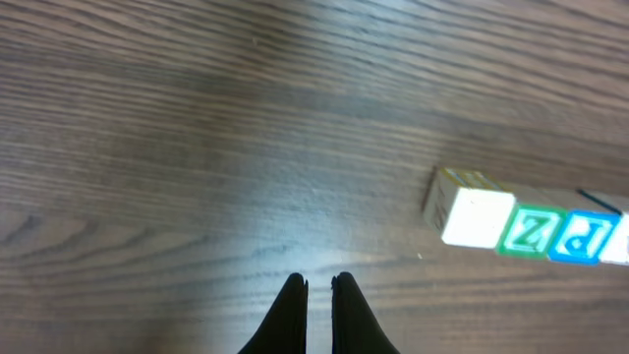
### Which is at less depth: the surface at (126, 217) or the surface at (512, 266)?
the surface at (126, 217)

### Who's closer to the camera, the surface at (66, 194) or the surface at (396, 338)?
the surface at (66, 194)

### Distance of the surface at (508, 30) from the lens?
15 centimeters

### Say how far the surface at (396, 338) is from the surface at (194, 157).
19 centimeters

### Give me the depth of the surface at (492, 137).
17 centimeters

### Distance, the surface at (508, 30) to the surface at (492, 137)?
5 centimeters

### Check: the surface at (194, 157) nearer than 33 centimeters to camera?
yes

